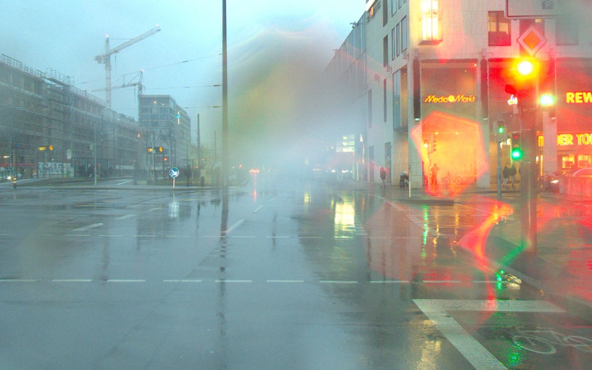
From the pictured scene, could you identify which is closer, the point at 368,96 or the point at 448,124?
the point at 448,124

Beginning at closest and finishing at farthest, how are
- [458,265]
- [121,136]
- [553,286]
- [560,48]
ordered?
[553,286] < [458,265] < [121,136] < [560,48]

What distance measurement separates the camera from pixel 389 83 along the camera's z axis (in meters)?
52.4

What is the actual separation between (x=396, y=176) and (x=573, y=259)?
135 feet

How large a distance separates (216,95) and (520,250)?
101 feet

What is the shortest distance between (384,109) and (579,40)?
54.9 feet

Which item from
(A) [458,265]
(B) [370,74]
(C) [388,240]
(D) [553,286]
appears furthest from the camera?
(B) [370,74]

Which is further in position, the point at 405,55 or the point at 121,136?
the point at 405,55

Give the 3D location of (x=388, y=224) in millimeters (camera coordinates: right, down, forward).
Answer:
(8677, 3535, 56382)

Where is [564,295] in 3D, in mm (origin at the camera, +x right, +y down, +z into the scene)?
(3230, 1264, 7246)

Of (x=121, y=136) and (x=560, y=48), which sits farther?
(x=560, y=48)

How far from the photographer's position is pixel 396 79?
1975 inches

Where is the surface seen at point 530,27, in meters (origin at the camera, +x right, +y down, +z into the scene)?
(4.14, -2.65, 10.52)

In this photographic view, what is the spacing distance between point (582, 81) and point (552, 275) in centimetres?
4544

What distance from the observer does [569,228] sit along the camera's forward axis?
14136mm

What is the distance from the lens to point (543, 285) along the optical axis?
7.89 meters

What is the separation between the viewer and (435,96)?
148 feet

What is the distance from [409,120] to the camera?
45612mm

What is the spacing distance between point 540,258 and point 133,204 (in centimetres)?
3192

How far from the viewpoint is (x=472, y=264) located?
1091 centimetres

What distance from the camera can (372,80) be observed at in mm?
59444

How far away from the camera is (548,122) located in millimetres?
45087

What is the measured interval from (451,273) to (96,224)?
373 inches
